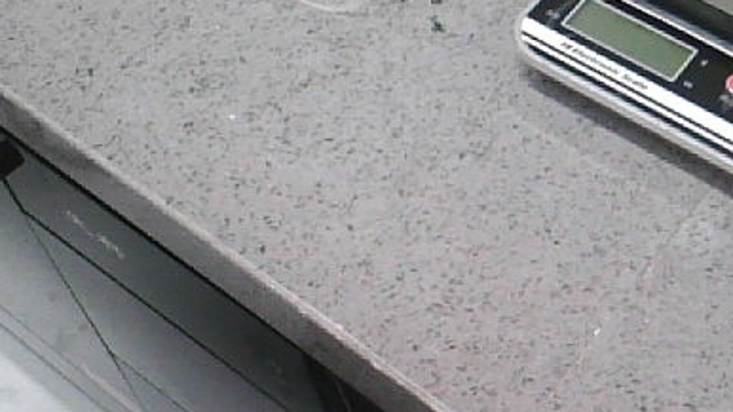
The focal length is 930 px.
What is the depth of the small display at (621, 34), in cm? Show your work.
Actual size ≈ 5.3 cm
Edge pixels: (574, 10), (684, 66)
Size in the image = √((684 - 574)² + (66 - 10)²) = 123 px
Distance = focal length · actual size / size in the image = 930 · 5.3 / 123 = 40.1 cm
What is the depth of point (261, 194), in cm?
37.5
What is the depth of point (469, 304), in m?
0.35
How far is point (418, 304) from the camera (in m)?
0.35
